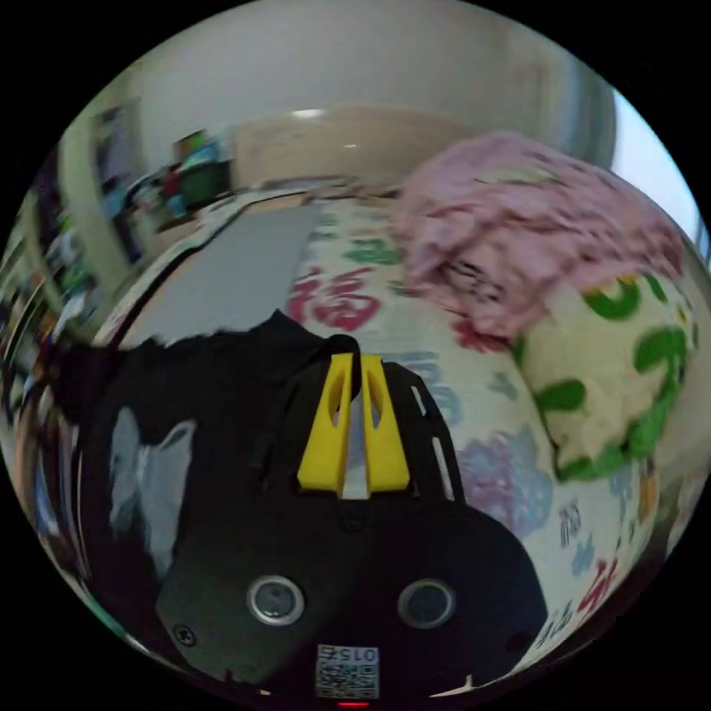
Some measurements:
Any idea how far the point at (312, 307) is from the point at (451, 415)? In millimetres, please. Format: JSON
Answer: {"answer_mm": 447}
The point at (392, 242) — depth? In millimetres, please. Format: JSON
Answer: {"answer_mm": 839}
quick q: the point at (480, 435) under 900 millimeters from the cam? Format: JSON
Answer: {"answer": true}
Distance of the point at (443, 404) from camera < 200 millimeters? Format: JSON
Answer: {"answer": false}
Depth ordering question: the point at (232, 207) in front of the point at (312, 307) relative to the camera? Format: JSON
Answer: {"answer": false}
Depth to the point at (451, 415), please. In millimetres, please. Format: JSON
Answer: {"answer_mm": 399}
